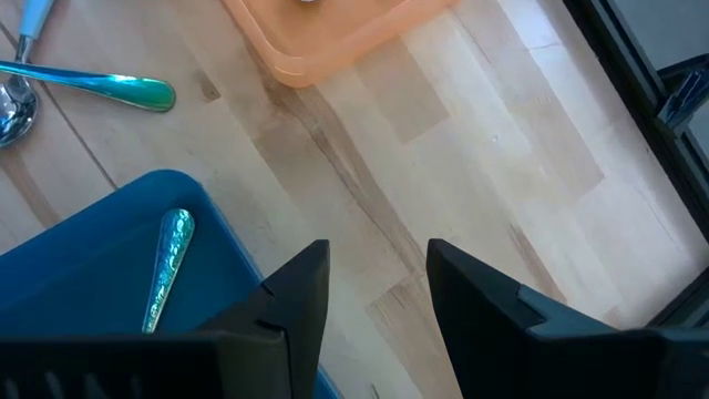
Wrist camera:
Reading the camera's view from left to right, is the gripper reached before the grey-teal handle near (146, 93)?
no
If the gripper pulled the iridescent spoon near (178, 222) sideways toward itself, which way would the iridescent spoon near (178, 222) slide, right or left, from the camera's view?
right
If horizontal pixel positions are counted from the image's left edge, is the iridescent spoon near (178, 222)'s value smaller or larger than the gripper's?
smaller
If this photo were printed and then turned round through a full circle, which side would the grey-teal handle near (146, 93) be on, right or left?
left
